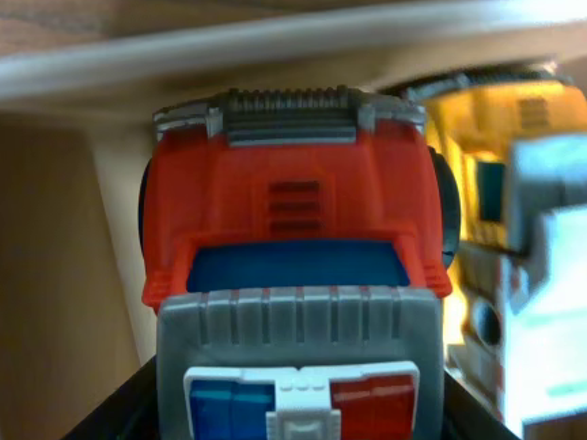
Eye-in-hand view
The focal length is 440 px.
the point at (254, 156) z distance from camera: 81 millimeters
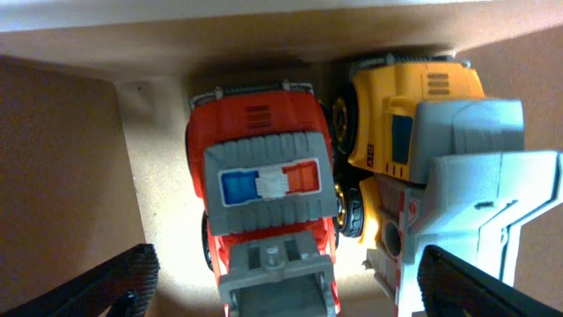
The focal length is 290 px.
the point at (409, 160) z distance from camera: 98 millimeters
